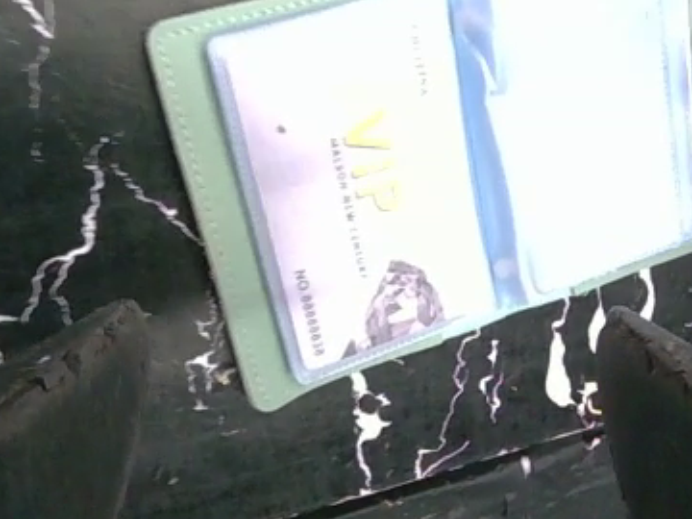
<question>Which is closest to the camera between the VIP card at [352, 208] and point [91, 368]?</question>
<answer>Point [91, 368], it seems.</answer>
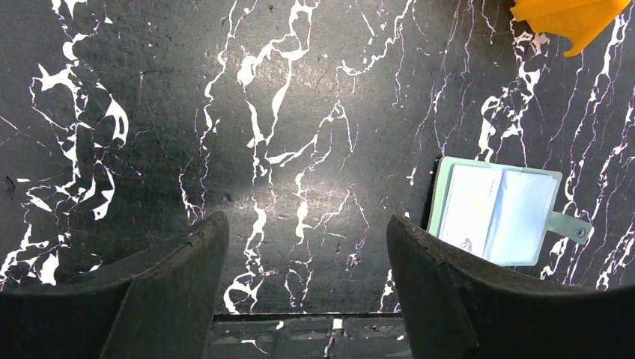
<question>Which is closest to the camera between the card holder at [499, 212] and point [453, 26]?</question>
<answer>Point [453, 26], it seems.</answer>
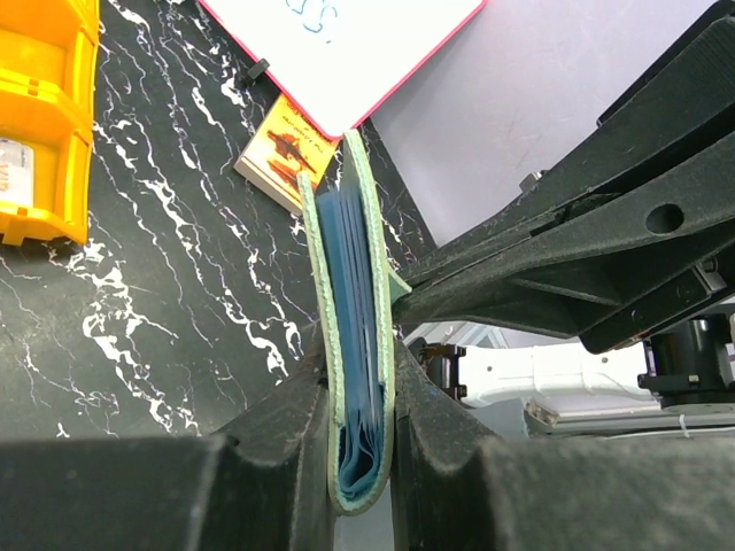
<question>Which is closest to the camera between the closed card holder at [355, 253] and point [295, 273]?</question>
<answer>The closed card holder at [355, 253], it seems.</answer>
